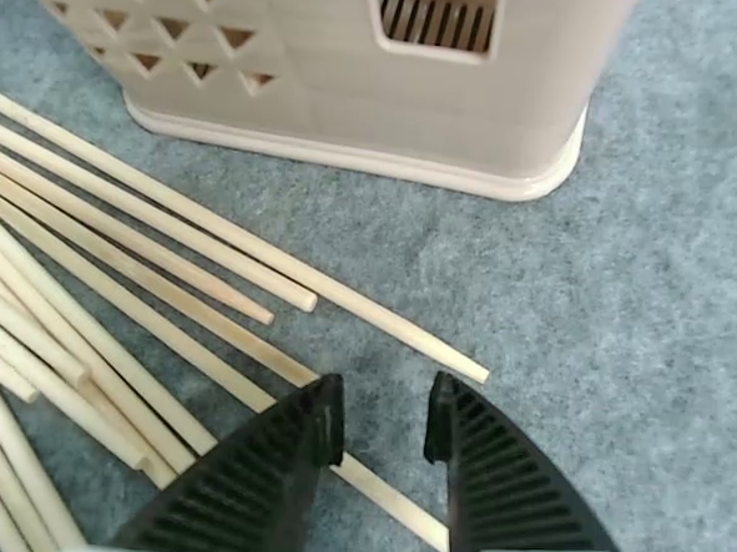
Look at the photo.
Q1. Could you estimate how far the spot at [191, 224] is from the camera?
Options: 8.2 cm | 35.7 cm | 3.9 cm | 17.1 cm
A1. 17.1 cm

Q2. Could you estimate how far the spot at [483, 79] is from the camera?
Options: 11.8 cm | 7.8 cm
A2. 11.8 cm

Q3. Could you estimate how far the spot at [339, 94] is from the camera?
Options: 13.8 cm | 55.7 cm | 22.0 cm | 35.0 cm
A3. 13.8 cm

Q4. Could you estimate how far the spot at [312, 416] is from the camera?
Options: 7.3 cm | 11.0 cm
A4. 11.0 cm

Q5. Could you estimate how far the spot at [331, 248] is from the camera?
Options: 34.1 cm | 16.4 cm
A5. 16.4 cm

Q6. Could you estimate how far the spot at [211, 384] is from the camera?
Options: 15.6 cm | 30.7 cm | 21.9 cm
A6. 15.6 cm

